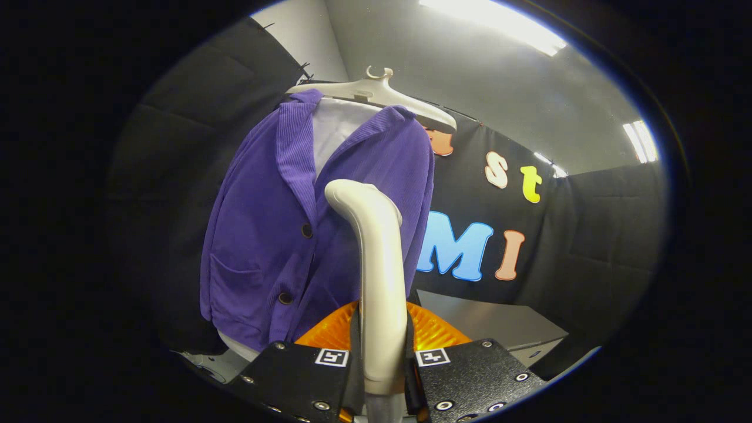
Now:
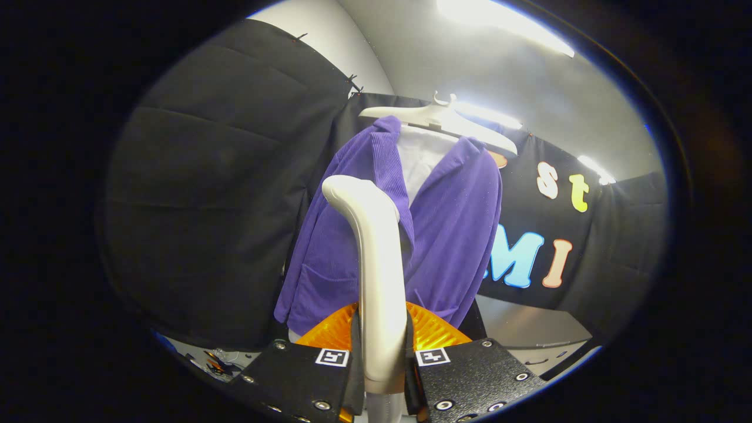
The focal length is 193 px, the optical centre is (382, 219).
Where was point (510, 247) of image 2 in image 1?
[456, 237]
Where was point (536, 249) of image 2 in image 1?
[485, 241]
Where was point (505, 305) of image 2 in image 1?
[456, 301]
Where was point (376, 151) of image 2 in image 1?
[282, 121]
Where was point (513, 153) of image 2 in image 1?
[453, 126]
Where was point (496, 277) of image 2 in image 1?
[443, 270]
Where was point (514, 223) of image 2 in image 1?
[460, 213]
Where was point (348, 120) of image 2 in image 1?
hidden
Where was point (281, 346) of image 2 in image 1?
on the gripper
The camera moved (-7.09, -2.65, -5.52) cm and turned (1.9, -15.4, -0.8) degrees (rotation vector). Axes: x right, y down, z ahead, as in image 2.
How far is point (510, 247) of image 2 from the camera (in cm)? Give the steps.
In image 1: (456, 237)
Lens distortion: too large to triangulate
Depth by eye ≈ 74.1 cm
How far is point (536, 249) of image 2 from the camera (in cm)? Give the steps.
In image 1: (485, 241)
Lens distortion: too large to triangulate
Depth by eye ≈ 70.1 cm
